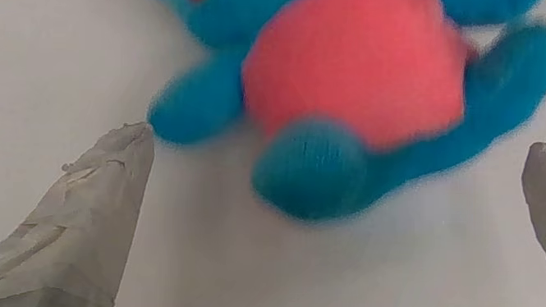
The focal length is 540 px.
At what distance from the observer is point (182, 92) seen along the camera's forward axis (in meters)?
0.209

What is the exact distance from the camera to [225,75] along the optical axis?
21.0 cm

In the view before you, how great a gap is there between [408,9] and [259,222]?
10.9 cm

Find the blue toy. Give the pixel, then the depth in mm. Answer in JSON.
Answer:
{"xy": [339, 29], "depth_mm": 188}

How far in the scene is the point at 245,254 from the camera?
8.99 inches

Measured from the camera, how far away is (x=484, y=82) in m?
0.177

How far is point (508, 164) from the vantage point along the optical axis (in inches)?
10.02

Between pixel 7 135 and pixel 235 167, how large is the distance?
0.111 meters

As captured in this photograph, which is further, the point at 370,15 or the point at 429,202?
the point at 429,202

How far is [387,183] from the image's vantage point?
18.7cm

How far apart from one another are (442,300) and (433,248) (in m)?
0.023

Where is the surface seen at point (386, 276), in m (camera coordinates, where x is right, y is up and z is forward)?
(0.048, -0.052, 0.224)

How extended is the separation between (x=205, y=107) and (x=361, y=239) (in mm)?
88

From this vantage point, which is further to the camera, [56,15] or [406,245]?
[56,15]

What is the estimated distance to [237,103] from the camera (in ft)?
0.697

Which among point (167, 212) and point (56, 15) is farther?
point (56, 15)

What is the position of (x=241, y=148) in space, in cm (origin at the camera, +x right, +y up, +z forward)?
(-1.5, 0.2, 25.7)

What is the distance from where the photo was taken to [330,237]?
23.3 centimetres
